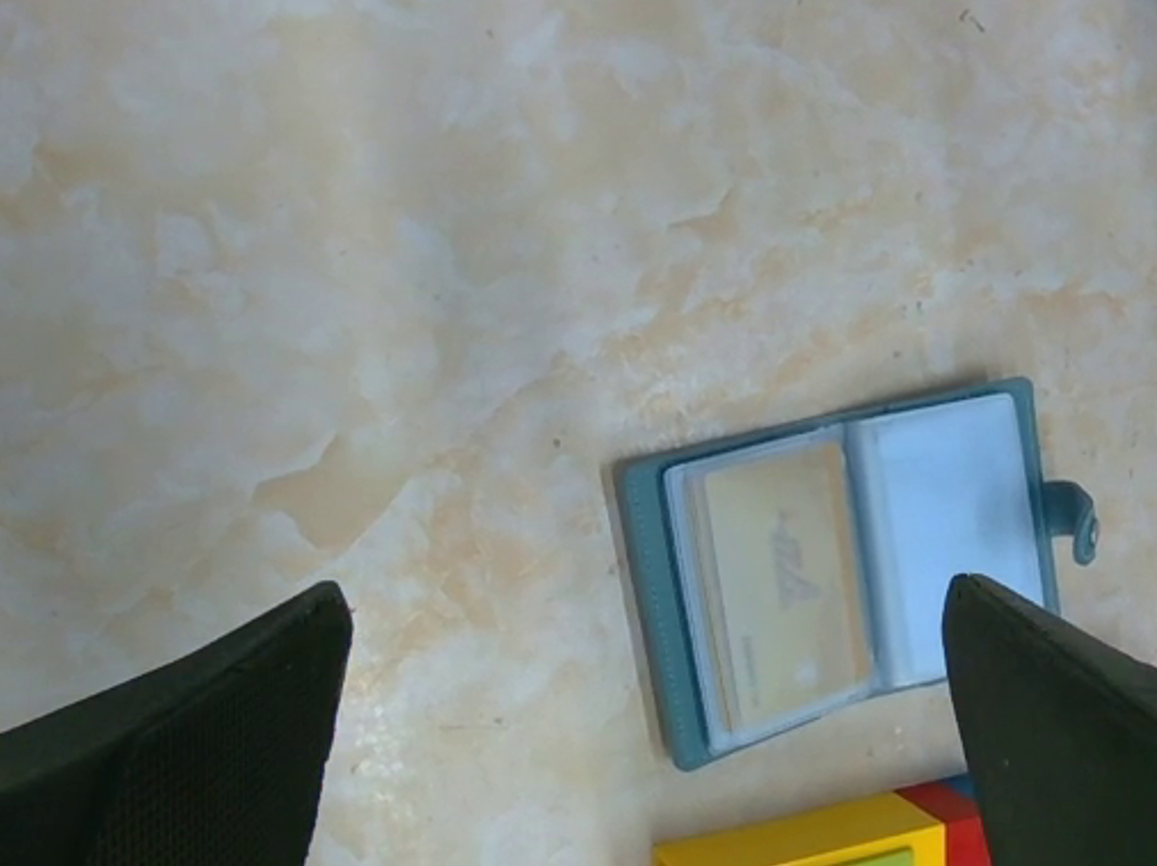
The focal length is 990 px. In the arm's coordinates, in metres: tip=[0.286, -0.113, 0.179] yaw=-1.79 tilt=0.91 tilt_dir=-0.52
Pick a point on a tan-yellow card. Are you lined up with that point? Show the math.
Tan-yellow card: pixel (794, 645)
Spot straight below the gripper: (459, 529)
Gap right in the image ≈ 0.110 m
Gap up in the image ≈ -0.041 m
Image right, in the arm's axes = (cos(yaw), sin(yaw)) = (cos(-1.79), sin(-1.79)) = (-0.217, -0.976)
Image up, in the arm's axes = (-sin(yaw), cos(yaw)) = (0.976, -0.217)
Move = gap right × image right + gap up × image up = 0.110 × (-0.217, -0.976) + (-0.041) × (0.976, -0.217) = (-0.064, -0.098) m
Target = tip + move = (0.286, -0.113) + (-0.064, -0.098) = (0.222, -0.211) m
Length of the move = √((-0.064)² + (-0.098)²) = 0.117 m
Lined up (within 0.02 m)? 0.117 ≥ 0.02, so no
